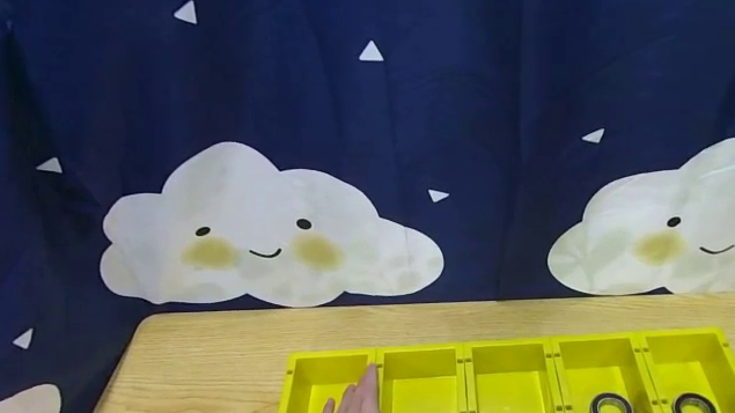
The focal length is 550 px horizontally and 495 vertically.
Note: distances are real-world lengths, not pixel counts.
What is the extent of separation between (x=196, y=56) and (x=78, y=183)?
0.780ft

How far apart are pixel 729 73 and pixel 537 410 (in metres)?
0.46

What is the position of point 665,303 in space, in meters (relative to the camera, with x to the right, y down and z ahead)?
(0.427, 0.153, 0.731)

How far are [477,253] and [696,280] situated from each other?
0.32 metres

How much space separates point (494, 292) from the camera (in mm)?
769

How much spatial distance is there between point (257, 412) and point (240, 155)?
35.5 cm

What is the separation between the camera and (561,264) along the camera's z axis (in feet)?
2.37

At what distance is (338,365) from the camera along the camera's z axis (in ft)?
2.26

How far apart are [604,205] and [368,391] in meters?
0.38

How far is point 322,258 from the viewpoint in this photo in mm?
767

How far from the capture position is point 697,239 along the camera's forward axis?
66.3 cm

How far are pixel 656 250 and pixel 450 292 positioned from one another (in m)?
0.29

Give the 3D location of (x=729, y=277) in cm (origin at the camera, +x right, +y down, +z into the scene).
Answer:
(50.7, 10.8, 70.0)

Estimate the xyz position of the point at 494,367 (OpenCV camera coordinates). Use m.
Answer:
(0.153, 0.218, 0.644)

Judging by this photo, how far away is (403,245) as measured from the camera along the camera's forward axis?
734mm

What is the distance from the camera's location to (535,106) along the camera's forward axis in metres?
0.56

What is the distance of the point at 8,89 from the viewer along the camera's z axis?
23.47 inches

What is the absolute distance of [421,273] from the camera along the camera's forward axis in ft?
2.50
